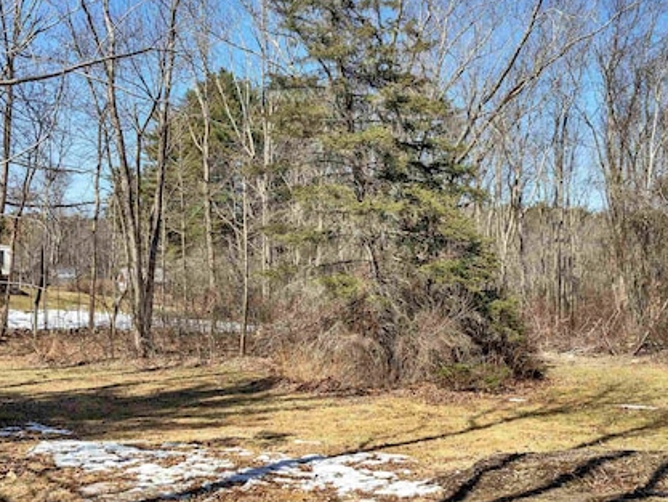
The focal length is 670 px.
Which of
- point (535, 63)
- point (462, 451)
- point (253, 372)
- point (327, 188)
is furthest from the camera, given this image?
point (535, 63)

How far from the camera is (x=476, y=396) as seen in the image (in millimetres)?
10458

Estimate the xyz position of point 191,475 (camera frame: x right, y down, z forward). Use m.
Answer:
(-1.23, 1.94, 5.80)

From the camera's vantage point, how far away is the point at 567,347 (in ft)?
53.9

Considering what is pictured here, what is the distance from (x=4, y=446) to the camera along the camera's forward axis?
6.78m

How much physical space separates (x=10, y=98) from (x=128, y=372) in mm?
8362

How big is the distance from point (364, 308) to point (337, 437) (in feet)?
13.2

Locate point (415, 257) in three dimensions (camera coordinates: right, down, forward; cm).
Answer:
(141, 11, 1150)

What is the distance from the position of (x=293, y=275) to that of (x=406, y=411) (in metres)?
3.63

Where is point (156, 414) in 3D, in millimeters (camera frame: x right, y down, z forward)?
(-2406, 2215, 9115)

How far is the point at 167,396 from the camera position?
422 inches

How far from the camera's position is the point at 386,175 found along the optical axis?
1152cm

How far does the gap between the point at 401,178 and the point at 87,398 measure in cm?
618

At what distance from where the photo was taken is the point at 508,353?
11.5 metres

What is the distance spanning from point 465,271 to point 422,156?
7.27 feet

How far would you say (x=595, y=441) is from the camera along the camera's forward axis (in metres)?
7.15

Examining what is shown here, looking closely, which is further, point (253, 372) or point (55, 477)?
point (253, 372)

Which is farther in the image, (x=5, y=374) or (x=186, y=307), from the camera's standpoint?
(x=186, y=307)

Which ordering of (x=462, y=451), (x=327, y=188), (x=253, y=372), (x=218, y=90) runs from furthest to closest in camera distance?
(x=218, y=90), (x=253, y=372), (x=327, y=188), (x=462, y=451)

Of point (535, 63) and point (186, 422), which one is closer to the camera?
point (186, 422)

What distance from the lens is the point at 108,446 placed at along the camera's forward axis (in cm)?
692

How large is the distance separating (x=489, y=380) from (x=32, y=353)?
11.0 m

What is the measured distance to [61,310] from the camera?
28.5 meters
